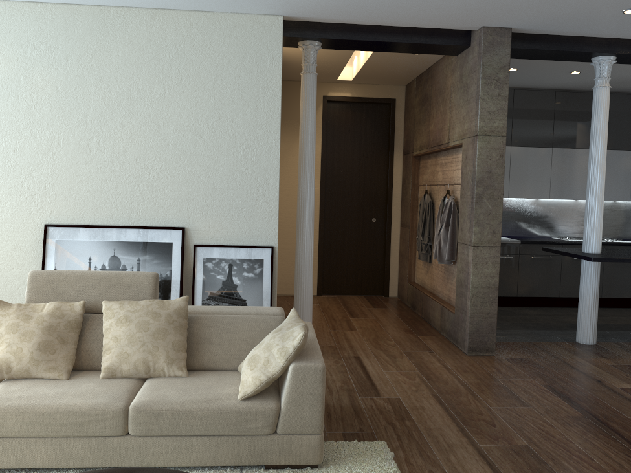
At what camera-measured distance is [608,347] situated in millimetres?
5774

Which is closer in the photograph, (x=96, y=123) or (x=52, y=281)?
(x=52, y=281)

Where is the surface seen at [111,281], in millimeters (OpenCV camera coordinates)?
(-1266, 281, 3573)

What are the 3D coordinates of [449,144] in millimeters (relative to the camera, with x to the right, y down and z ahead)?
(1402, -962, 5993)

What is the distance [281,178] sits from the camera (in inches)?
314

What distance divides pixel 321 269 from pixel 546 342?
3250 millimetres

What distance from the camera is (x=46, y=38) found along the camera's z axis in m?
4.83

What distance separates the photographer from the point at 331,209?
816 centimetres

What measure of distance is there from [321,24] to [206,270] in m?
2.48

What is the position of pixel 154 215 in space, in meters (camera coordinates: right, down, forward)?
(-1.41, -0.19, 5.01)

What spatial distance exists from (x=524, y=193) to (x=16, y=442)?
22.9 ft

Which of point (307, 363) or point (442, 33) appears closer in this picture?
point (307, 363)

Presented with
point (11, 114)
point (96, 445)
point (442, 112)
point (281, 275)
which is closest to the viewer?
point (96, 445)

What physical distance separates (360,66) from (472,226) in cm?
283

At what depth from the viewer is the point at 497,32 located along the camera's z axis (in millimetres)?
5117

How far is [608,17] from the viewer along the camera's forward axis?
4746 mm

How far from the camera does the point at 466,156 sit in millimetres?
5469

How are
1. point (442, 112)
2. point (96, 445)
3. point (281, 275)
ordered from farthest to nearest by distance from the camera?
point (281, 275) → point (442, 112) → point (96, 445)

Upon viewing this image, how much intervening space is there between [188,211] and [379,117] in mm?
3966

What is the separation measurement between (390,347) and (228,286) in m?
1.70

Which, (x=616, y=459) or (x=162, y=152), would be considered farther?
(x=162, y=152)

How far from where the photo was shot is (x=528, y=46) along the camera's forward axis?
5448 millimetres

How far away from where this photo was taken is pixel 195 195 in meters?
5.03
